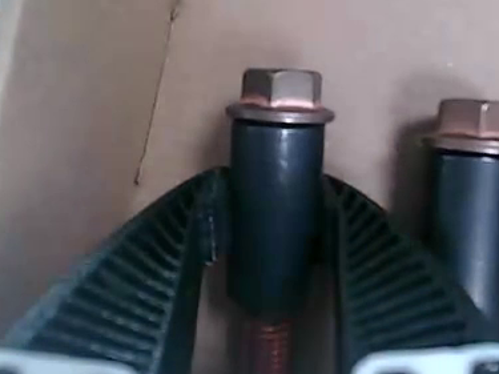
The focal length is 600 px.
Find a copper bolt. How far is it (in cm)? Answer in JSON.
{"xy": [470, 125], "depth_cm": 12.3}
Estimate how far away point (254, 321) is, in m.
0.12
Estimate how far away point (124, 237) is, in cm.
10.8
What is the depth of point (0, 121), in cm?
10.6
